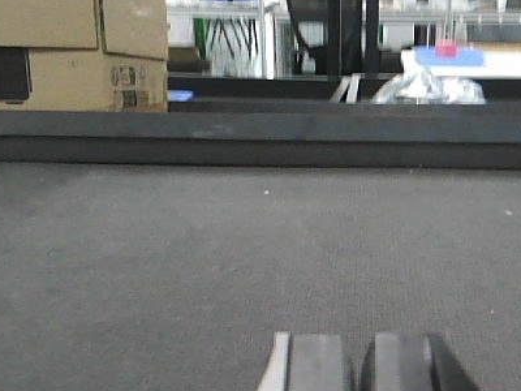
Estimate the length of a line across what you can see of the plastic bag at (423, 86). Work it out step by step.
Actual size ≈ 24.1 cm
Opposite edges: (382, 86), (479, 86)
Apparent size = 479 - 382 = 97 px
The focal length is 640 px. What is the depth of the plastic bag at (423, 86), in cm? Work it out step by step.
Depth = focal length * actual size / apparent size = 640 * 24.1 / 97 = 159.0 cm
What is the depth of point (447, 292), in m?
0.571
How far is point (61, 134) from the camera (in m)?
0.908
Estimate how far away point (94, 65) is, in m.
0.904
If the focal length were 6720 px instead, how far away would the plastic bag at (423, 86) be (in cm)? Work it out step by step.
Depth = focal length * actual size / apparent size = 6720 * 24.1 / 97 = 1669.6 cm
